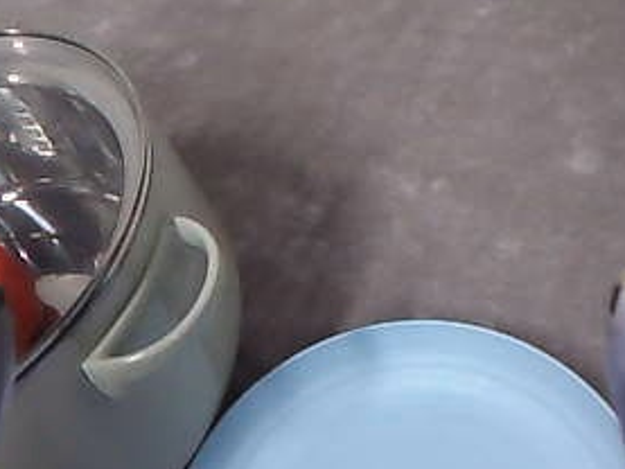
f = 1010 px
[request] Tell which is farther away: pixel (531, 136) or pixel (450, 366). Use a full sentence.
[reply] Seen from the camera, of pixel (531, 136) and pixel (450, 366) the further one is pixel (531, 136).
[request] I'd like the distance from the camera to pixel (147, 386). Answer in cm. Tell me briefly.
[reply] The camera is separated from pixel (147, 386) by 40.7 cm.
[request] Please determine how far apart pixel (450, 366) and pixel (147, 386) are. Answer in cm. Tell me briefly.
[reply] Straight-line distance, pixel (450, 366) to pixel (147, 386): 13.9 cm.
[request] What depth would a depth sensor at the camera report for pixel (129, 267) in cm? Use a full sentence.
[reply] The distance between the camera and pixel (129, 267) comes out to 39.6 cm.
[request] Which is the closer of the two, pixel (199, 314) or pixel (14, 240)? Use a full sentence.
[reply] Of pixel (199, 314) and pixel (14, 240), the lower depth value goes to pixel (199, 314).
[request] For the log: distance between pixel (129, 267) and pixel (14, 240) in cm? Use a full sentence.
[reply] A straight line from pixel (129, 267) to pixel (14, 240) would be 17.9 cm long.
